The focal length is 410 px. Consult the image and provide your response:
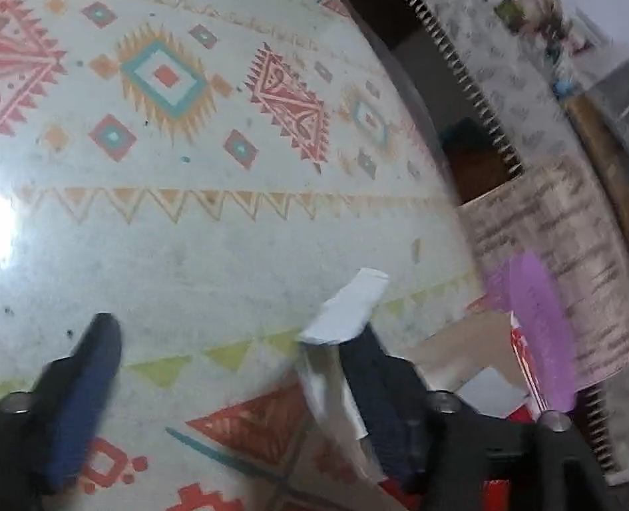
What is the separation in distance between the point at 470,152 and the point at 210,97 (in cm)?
127.6

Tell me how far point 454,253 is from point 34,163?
0.32 metres

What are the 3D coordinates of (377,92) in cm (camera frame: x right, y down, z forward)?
(6.5, -15.3, 37.0)

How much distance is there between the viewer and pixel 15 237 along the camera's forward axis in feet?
0.38

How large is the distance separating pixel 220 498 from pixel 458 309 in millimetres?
235

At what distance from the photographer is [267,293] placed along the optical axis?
0.19 m

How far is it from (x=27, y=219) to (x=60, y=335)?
0.04 meters

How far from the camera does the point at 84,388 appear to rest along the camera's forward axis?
0.08m

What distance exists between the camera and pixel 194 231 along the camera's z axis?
0.562ft

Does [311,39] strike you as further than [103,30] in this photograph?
Yes

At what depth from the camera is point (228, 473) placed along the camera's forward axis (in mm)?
141

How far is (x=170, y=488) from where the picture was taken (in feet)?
0.41

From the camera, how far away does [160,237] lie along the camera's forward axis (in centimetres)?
15.8

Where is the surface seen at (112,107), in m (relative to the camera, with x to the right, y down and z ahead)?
(-0.092, -0.068, 0.163)

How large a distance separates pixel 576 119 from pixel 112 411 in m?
1.17

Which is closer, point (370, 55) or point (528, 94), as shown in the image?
point (370, 55)

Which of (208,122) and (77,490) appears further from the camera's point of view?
(208,122)

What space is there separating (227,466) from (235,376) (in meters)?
0.04

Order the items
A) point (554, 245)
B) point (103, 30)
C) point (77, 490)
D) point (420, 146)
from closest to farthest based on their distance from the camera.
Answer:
point (77, 490), point (103, 30), point (420, 146), point (554, 245)

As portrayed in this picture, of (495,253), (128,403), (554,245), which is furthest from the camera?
(495,253)

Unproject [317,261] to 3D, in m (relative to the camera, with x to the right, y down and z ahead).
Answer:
(0.001, 0.003, 0.219)

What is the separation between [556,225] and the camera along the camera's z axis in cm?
64.0

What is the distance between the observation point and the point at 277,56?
0.909ft
